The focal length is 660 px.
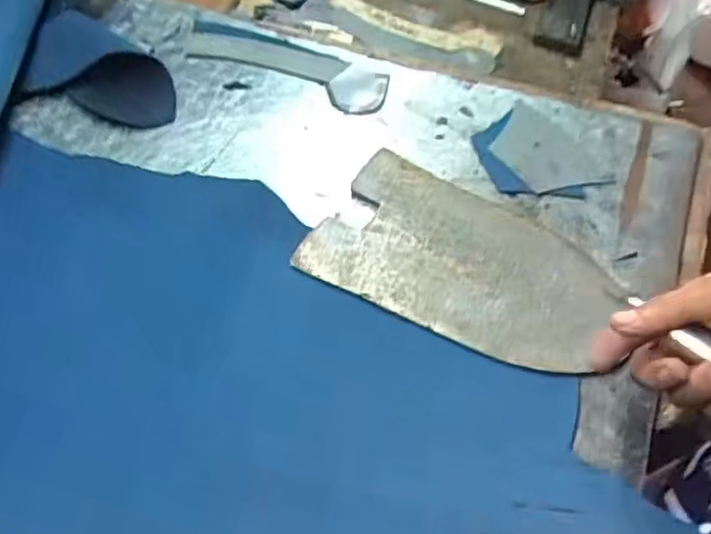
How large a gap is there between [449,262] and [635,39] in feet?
2.823

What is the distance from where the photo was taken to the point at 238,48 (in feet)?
2.285

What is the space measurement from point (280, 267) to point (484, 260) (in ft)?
0.550

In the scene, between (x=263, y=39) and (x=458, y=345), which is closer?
(x=458, y=345)

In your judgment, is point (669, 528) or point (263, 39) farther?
point (263, 39)

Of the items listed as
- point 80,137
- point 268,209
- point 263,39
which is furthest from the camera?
point 263,39

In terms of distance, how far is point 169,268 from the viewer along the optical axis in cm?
54.4

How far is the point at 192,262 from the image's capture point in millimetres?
543

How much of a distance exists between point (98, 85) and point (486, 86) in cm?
38.4

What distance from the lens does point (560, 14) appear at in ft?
2.473

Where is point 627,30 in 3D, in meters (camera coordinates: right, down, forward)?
(0.479, -0.417, 1.161)

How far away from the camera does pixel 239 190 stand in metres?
0.577

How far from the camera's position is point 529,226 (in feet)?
1.861

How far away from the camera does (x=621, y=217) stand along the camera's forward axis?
22.51 inches

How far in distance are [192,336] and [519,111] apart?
37.7 cm

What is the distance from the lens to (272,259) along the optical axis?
21.06 inches

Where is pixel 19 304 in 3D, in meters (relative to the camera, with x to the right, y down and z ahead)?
(-0.273, 0.031, 0.535)

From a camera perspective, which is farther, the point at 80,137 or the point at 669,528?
the point at 80,137

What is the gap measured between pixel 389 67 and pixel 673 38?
2.276ft

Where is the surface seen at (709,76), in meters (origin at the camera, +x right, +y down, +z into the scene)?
(1.061, -0.570, 1.971)

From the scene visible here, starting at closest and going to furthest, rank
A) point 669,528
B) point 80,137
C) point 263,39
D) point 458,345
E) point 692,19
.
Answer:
point 669,528 < point 458,345 < point 80,137 < point 263,39 < point 692,19

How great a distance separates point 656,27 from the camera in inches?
45.90

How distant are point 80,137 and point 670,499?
1.994ft
